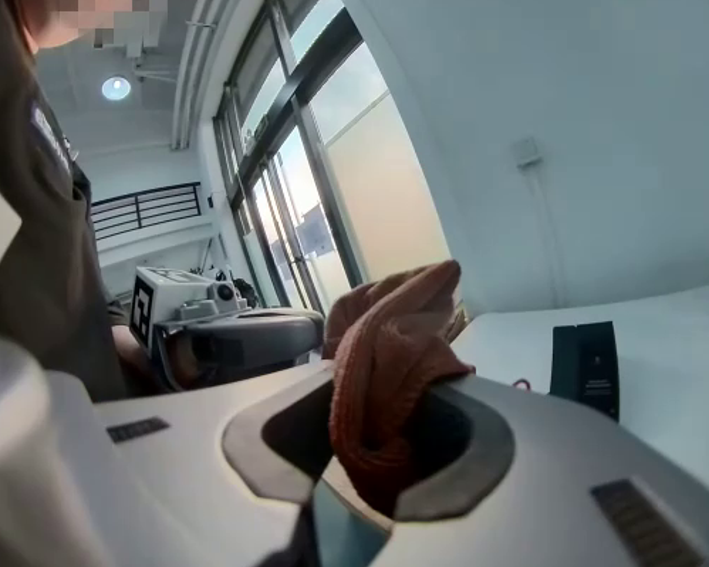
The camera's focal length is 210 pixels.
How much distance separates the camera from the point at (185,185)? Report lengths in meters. approx. 3.54 metres
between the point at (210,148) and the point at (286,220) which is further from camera the point at (210,148)
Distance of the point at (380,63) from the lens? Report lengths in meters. approx. 0.64 metres
